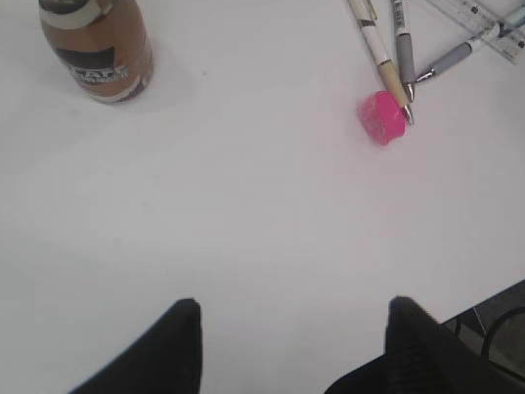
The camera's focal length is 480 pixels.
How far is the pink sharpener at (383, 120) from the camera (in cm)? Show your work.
Real span ≈ 3.6 cm
Edges: (370, 97), (394, 138)
Span in the image = √((394 - 370)² + (138 - 97)²) = 48 px
Distance = focal length × real span / span in the image = 480 × 3.6 / 48 = 36.0 cm
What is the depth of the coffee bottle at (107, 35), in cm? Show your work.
Real span ≈ 5.3 cm
Edges: (55, 51), (143, 25)
Span in the image = √((143 - 55)² + (51 - 25)²) = 92 px
Distance = focal length × real span / span in the image = 480 × 5.3 / 92 = 27.7 cm
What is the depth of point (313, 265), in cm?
37.2
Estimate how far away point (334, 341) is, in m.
0.370
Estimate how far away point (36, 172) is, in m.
0.345
